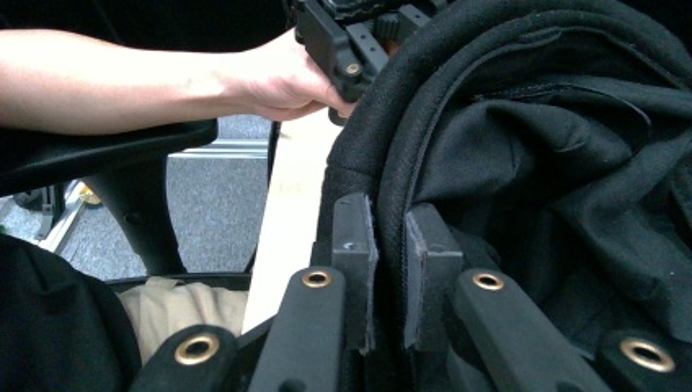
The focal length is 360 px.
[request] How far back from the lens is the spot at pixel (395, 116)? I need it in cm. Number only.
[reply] 9.5
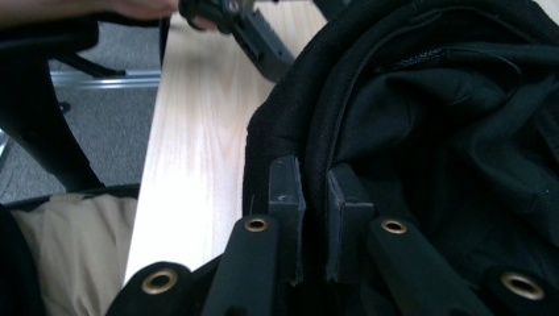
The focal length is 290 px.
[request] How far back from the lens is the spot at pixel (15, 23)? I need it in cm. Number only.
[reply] 23.2
